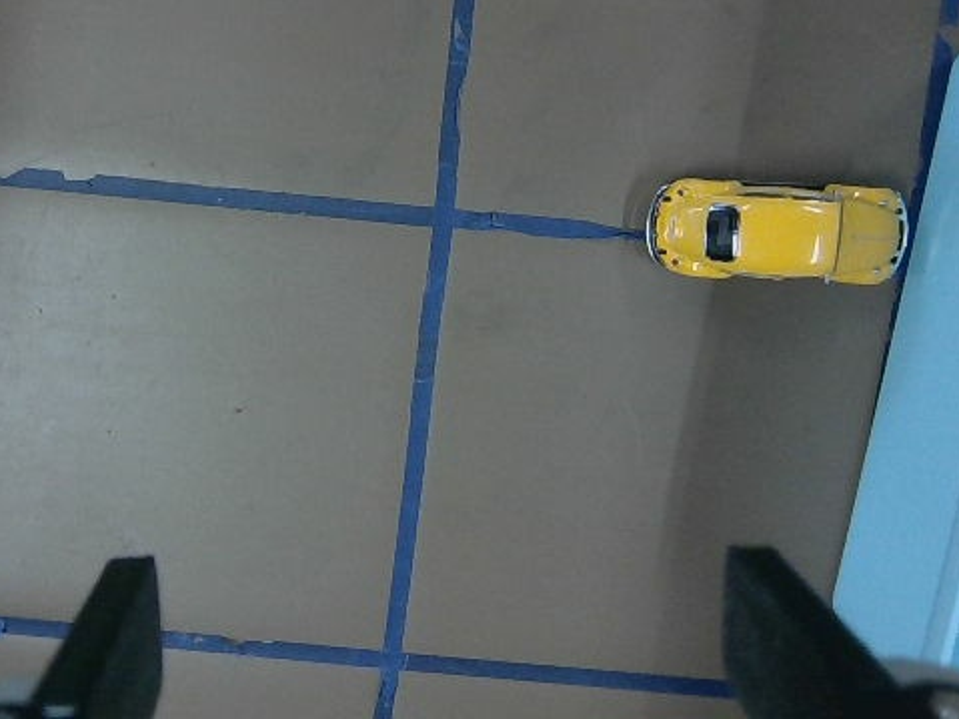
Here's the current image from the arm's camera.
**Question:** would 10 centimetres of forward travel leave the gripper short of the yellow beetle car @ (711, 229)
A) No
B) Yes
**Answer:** B

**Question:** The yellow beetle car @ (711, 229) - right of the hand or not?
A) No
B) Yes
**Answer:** B

